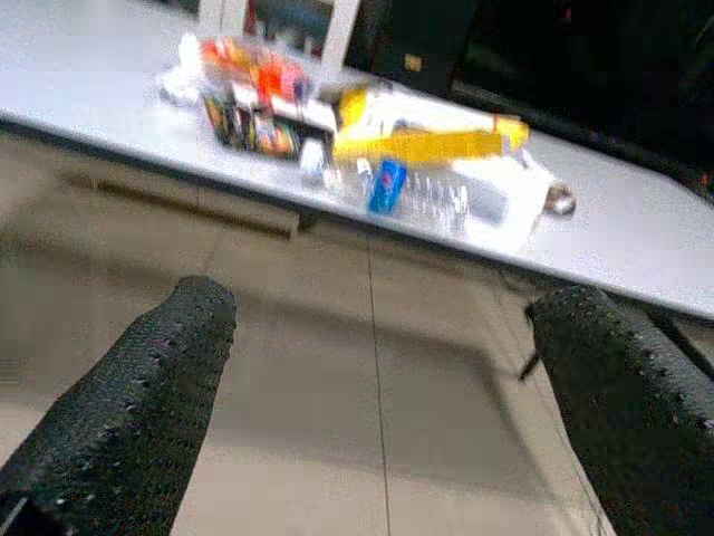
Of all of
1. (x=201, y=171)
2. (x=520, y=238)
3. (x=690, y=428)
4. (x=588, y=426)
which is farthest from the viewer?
(x=520, y=238)

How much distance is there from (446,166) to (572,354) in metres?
0.404

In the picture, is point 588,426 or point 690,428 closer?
point 690,428

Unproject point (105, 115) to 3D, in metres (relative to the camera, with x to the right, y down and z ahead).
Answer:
(-0.225, -0.133, 0.411)

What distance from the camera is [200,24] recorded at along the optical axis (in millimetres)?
882

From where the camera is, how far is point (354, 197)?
1.354 ft

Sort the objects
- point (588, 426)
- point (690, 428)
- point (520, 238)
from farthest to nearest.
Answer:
1. point (520, 238)
2. point (588, 426)
3. point (690, 428)

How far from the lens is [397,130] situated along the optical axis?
0.509 m

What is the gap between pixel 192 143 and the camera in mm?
417

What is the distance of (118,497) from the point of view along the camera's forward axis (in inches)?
2.23

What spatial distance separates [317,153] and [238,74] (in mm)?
167

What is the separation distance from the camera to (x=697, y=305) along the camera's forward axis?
47.7 cm

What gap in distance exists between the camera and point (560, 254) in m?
0.475

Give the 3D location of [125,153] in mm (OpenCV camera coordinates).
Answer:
(-188, -89, 373)

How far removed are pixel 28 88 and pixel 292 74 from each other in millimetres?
247

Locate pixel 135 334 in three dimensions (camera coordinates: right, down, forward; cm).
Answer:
(-3.4, 1.1, 7.2)

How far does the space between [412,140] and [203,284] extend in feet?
1.251

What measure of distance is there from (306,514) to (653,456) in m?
0.910

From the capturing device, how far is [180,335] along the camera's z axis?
73mm

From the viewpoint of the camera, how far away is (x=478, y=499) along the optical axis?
3.217 feet

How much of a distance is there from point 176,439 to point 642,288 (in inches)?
20.32

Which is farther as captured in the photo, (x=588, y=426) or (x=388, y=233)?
(x=388, y=233)

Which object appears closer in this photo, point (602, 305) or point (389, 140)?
point (602, 305)
